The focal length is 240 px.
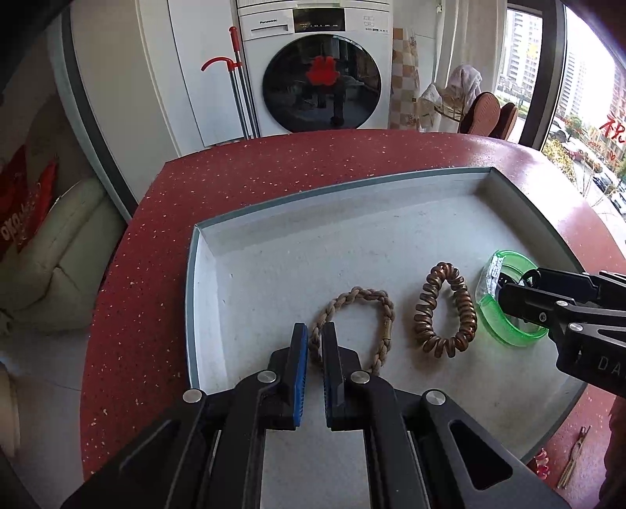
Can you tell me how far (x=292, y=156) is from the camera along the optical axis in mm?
272

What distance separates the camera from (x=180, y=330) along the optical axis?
0.149 m

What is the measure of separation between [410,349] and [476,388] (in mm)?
51

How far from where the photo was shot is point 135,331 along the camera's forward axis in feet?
0.487

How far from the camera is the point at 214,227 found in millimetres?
158

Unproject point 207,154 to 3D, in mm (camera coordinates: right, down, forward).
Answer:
(-158, -166, 301)

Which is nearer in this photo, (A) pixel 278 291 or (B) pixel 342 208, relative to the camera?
(A) pixel 278 291

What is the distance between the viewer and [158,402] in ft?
0.385

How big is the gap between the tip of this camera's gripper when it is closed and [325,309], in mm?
19

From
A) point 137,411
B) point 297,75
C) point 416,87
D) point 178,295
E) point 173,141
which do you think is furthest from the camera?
point 416,87

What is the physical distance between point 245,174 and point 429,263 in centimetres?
21.6

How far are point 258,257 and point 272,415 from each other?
4.96 inches

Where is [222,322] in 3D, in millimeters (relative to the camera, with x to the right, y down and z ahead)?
(-61, 36, 145)

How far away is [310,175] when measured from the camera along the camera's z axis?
0.787 ft

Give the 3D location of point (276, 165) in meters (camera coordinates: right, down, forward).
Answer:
(-0.045, -0.120, 0.261)

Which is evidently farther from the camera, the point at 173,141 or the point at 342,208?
the point at 173,141

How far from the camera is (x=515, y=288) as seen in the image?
4.19 inches

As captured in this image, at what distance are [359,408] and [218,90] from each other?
3.569ft

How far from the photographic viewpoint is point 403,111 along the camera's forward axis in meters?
0.942

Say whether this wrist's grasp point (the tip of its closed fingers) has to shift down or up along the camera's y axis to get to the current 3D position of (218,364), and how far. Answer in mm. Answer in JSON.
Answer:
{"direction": "down", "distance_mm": 21}

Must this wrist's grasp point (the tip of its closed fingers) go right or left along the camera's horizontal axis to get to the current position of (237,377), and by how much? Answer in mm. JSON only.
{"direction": "left", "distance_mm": 45}

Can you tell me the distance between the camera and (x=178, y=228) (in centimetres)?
21.2

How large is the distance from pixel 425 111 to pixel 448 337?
935 mm

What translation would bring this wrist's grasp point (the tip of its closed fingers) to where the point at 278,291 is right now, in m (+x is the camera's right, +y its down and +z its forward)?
(-0.024, -0.019, 0.025)

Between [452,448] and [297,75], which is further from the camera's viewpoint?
[297,75]

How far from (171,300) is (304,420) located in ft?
0.434

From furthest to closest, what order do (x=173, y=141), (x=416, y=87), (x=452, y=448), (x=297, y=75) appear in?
(x=416, y=87) → (x=297, y=75) → (x=173, y=141) → (x=452, y=448)
